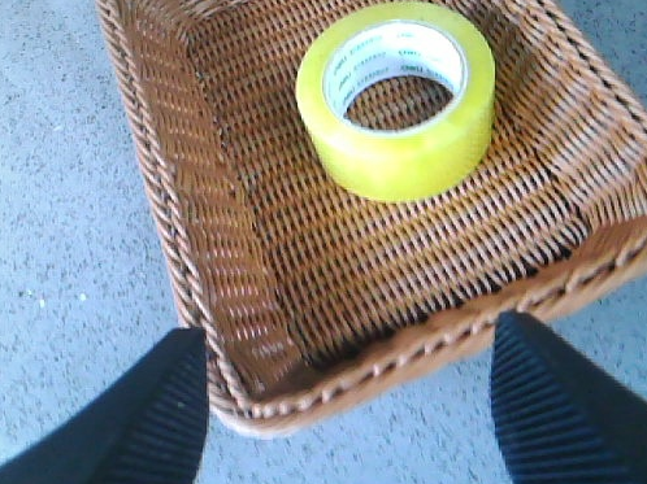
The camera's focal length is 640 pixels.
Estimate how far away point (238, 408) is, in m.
0.271
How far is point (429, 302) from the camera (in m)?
0.334
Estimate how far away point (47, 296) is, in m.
0.390
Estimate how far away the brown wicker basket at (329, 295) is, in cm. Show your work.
Actual span ≈ 23.8 cm
Edge pixels: (153, 212), (576, 30)
Span in pixels = √((576 − 153)² + (212 − 30)²) = 460 px
Depth = focal length × actual span / span in pixels = 640 × 23.8 / 460 = 33.1 cm
